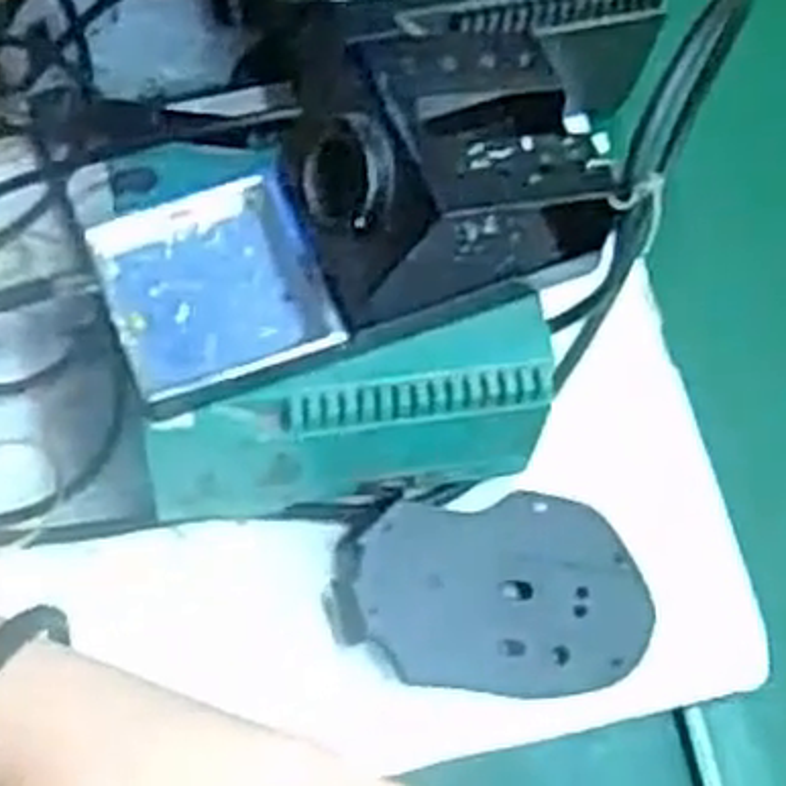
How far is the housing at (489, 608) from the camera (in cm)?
52.6
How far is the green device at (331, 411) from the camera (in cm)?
51.1
